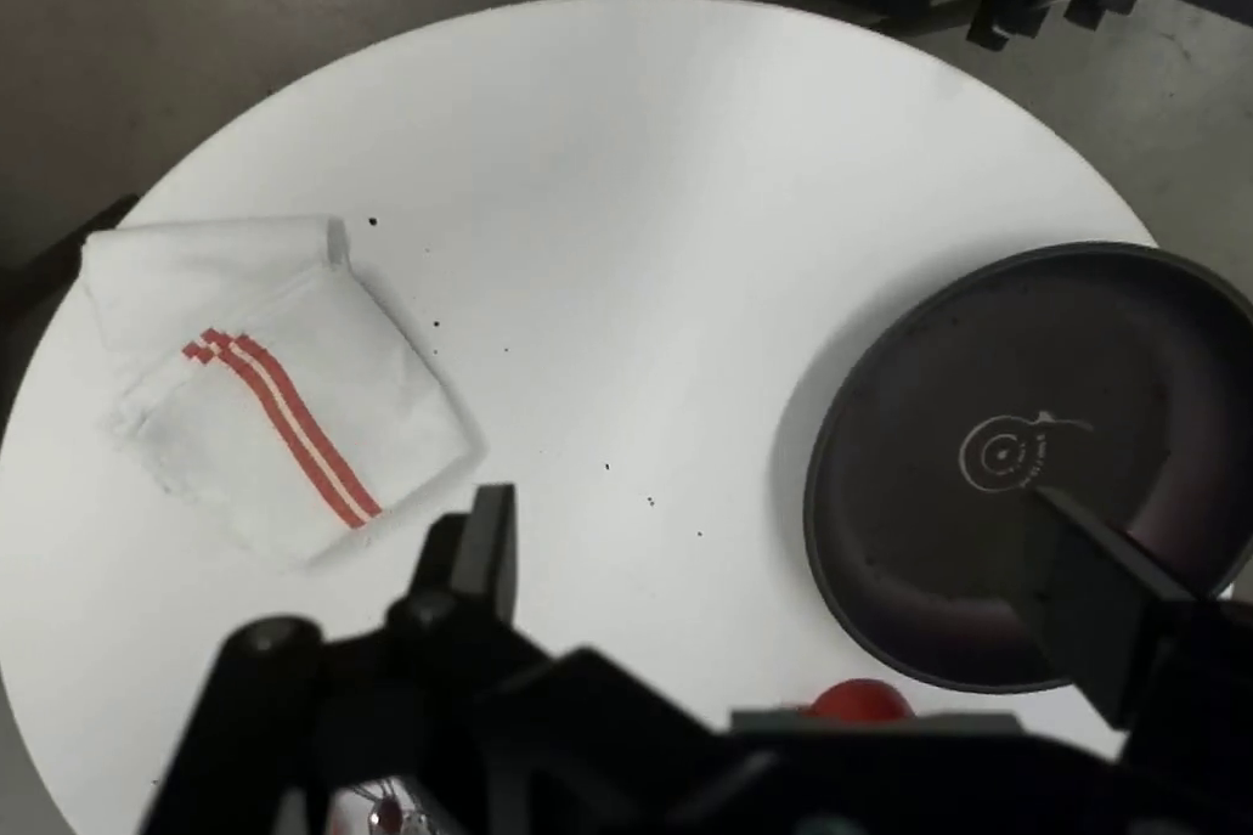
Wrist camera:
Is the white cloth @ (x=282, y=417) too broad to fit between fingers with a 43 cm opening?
no
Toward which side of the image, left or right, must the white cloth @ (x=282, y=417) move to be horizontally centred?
right
